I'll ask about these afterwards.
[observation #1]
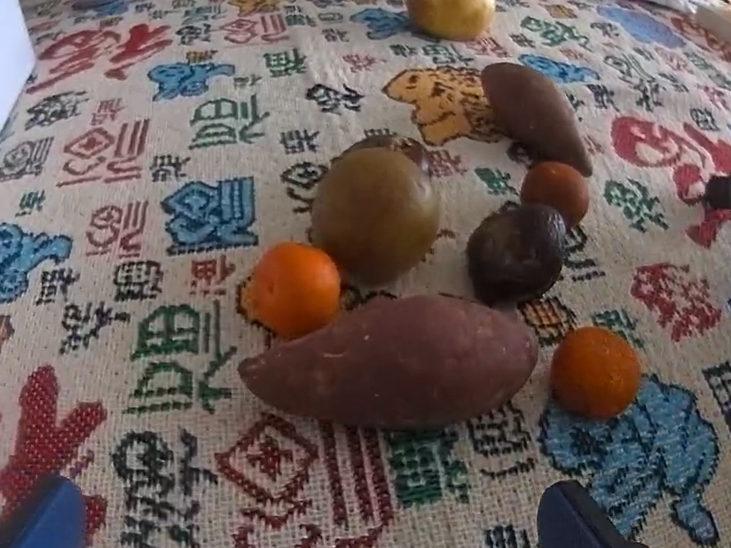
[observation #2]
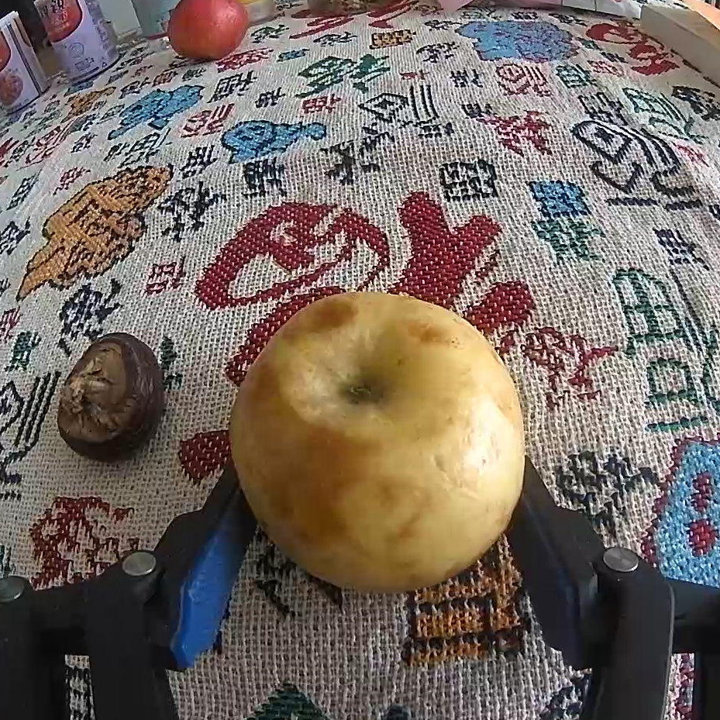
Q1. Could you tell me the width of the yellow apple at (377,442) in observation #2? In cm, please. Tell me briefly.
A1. roughly 5.8 centimeters

